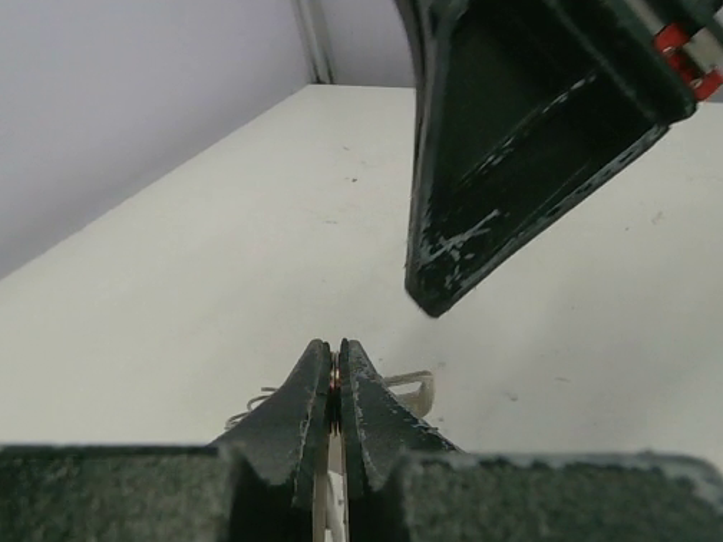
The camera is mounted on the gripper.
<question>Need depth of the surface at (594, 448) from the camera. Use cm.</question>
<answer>That's 28.7 cm.</answer>
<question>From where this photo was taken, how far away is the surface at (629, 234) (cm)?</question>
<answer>Depth: 41.2 cm.</answer>
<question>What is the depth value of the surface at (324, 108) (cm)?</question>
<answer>The depth is 74.2 cm.</answer>
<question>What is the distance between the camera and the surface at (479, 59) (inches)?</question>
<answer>6.2 in, roughly.</answer>
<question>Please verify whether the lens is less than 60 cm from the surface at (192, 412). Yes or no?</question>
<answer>yes</answer>
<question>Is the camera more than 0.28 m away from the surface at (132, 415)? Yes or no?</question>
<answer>yes</answer>
